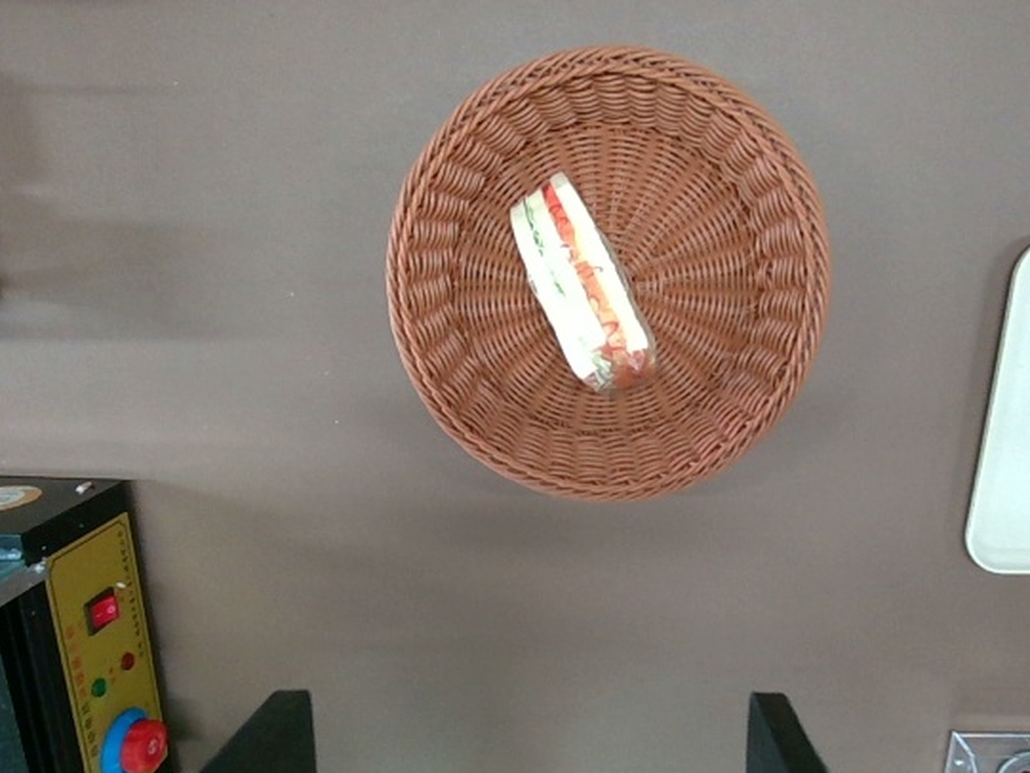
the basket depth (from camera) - 0.54 metres
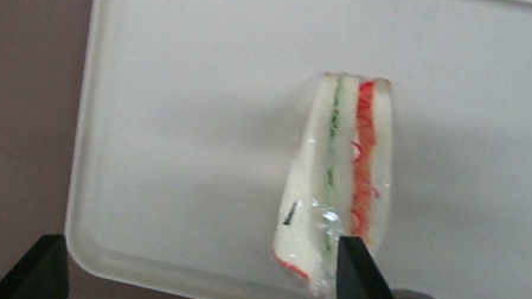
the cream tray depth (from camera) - 0.34 metres
